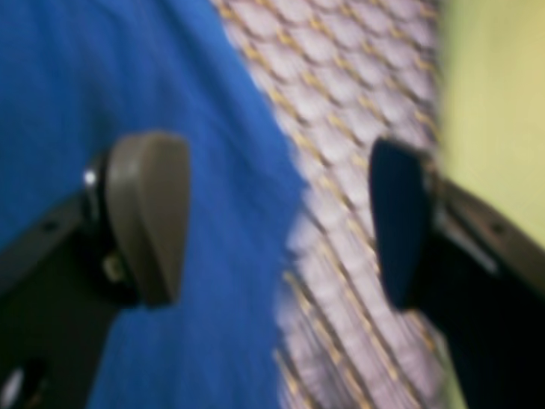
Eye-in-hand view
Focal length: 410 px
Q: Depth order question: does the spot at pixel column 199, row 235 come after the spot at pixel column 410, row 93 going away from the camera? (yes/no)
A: no
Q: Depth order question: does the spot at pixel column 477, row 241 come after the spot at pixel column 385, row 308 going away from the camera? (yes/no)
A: no
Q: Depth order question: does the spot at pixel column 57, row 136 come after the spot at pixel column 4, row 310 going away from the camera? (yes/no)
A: yes
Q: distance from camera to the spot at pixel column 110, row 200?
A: 8.0 cm
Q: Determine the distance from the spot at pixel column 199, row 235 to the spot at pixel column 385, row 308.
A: 10.9 cm
